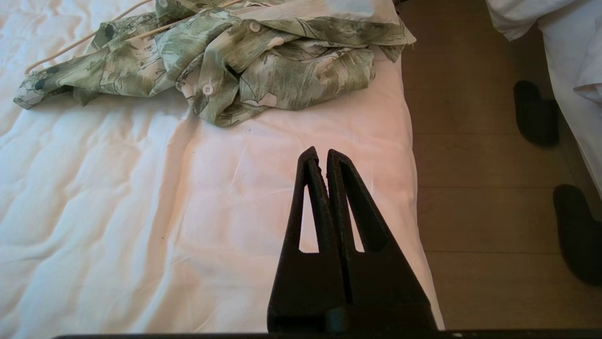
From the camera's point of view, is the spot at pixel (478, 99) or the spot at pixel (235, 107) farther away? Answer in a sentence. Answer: The more distant is the spot at pixel (478, 99).
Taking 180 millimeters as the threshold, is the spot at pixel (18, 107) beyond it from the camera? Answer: Yes.
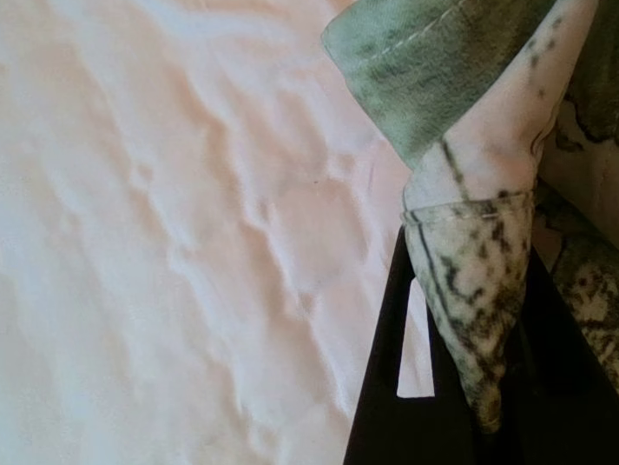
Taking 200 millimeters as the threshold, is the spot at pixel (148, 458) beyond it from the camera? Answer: Yes.
